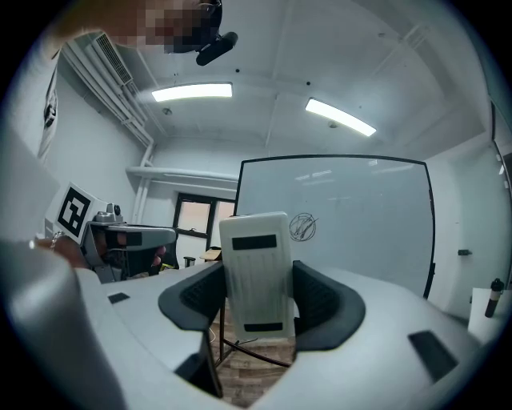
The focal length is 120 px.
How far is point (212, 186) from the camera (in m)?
2.25
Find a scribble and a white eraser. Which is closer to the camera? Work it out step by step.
Scribble: at (302, 227), depth: about 56.9 cm
White eraser: at (254, 265), depth: about 8.2 cm
Compare the depths: 8.2 < 56.9
Closer: white eraser
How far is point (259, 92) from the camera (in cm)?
150.6
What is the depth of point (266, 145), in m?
2.58
